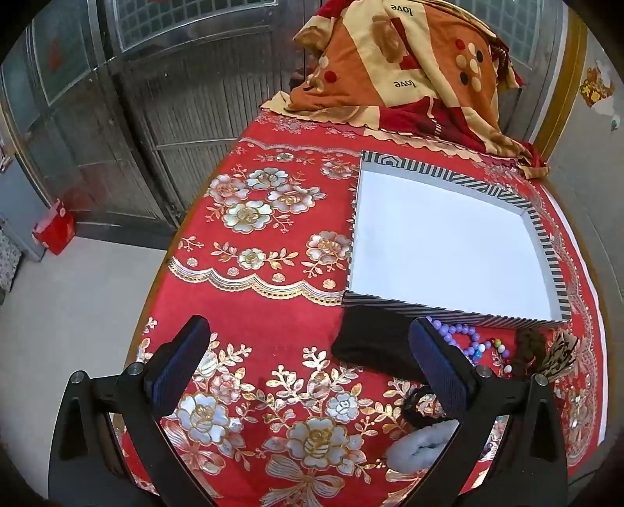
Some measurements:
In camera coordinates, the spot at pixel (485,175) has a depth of 37.8 cm.
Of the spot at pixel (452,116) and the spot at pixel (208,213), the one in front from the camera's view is the spot at pixel (208,213).
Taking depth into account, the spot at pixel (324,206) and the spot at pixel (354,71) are 38.6 cm apart.
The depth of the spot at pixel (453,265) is 25.3 cm.
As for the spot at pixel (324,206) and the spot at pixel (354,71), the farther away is the spot at pixel (354,71).
